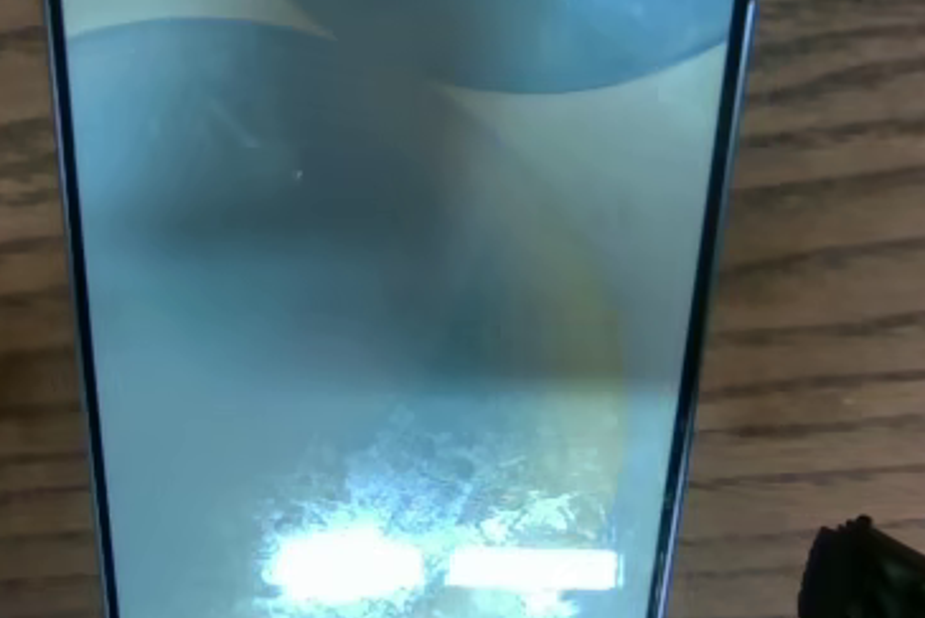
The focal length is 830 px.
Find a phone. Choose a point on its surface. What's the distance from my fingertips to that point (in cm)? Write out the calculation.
Where the fingertips would meet: pixel (367, 573), depth: about 9.5 cm
Phone: pixel (400, 59), depth: about 9.0 cm
Forward = object depth - fingertip depth = 9.0 - 9.5 = -0.5 cm
Right of the fingertips: about 0.4 cm
Down from the fingertips: about -5.8 cm
Total distance = sqrt(forward^2 + right^2 + down^2) = sqrt((-0.5)^2 + 0.4^2 + (-5.8)^2) = 5.8 cm
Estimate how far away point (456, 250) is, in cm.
9.6
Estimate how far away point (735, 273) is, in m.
0.10
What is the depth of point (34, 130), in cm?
10.0
